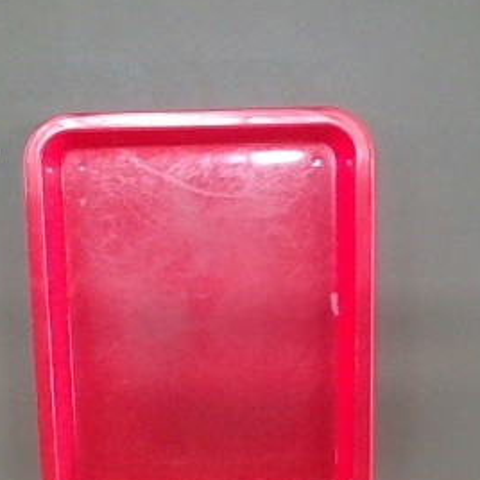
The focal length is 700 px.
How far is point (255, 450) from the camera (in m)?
0.582
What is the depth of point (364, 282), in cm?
54.3
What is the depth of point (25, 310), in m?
0.572
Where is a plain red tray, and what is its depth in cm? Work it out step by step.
Position in the image: (199, 240)
Endpoints: (33, 325), (371, 316)
Size in the image = √((371 − 33)² + (325 − 316)²) = 338 px
True size ≈ 26.6 cm
Distance from the camera = focal length × true size ÷ size in the image = 700 × 26.6 ÷ 338 = 55.1 cm
